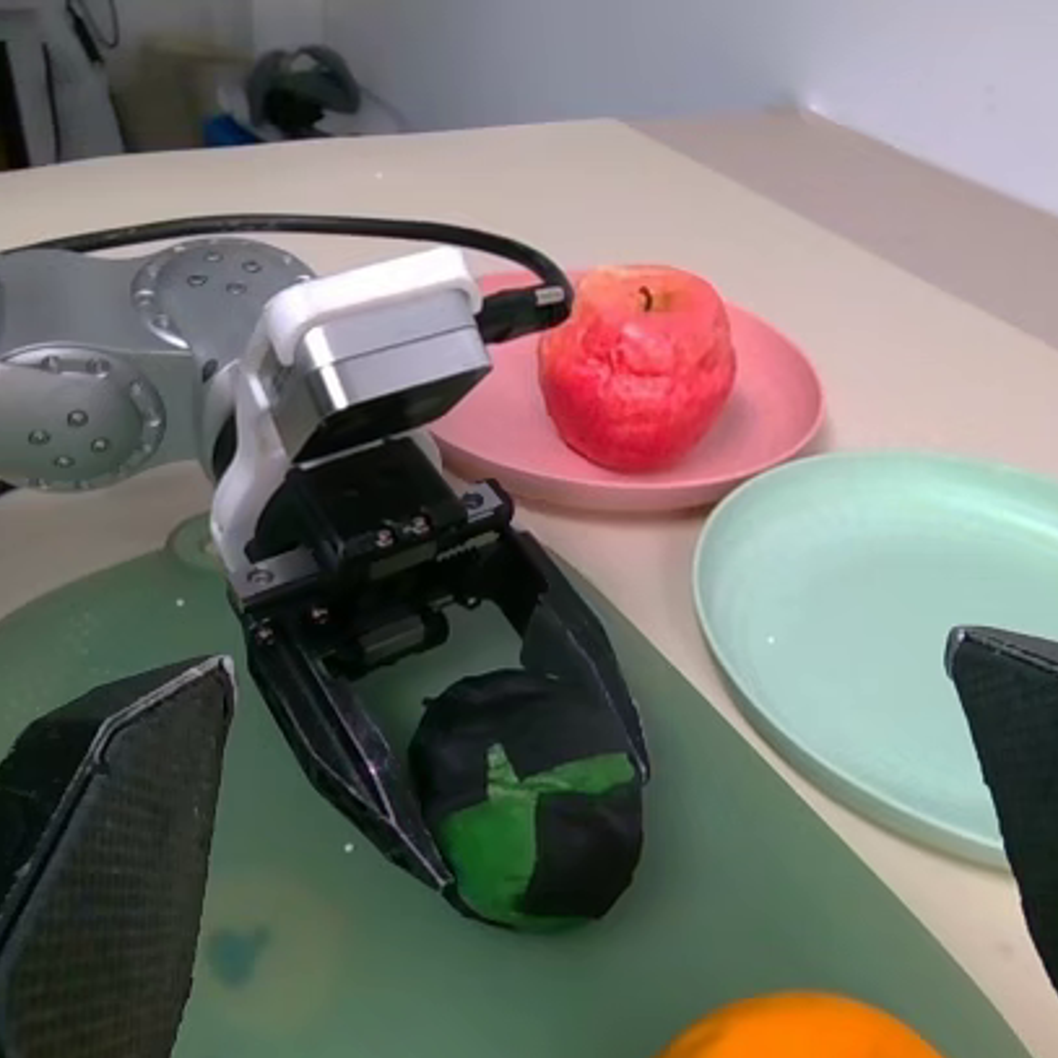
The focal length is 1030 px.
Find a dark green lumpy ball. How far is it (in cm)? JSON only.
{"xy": [531, 786], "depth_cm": 22.3}
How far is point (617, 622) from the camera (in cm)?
34.4
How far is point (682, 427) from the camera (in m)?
0.39
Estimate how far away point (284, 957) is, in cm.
24.2
